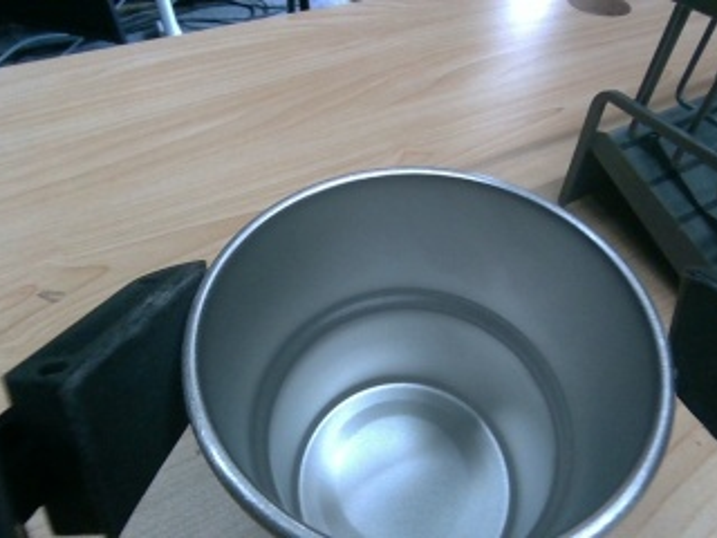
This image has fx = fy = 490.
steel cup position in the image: x=424, y=359
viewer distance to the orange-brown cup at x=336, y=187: Orange-brown cup not found.
